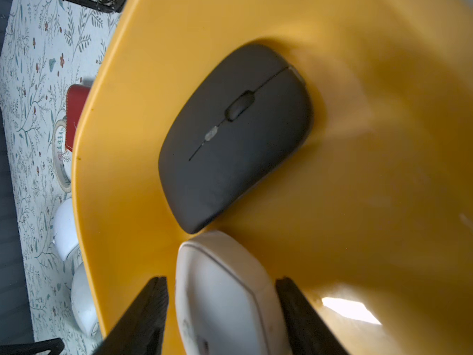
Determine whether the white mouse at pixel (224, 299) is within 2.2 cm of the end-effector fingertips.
Yes
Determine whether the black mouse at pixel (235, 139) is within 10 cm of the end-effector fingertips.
Yes
